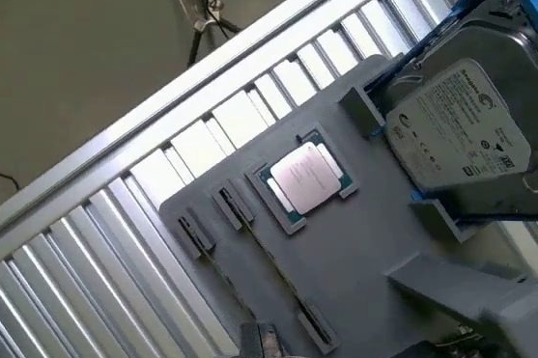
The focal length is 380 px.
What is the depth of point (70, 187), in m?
0.305
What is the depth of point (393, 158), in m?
0.285
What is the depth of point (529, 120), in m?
0.155
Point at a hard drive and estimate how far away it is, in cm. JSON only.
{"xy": [457, 108], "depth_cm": 18.9}
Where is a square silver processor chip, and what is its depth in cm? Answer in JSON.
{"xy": [304, 174], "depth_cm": 27.4}
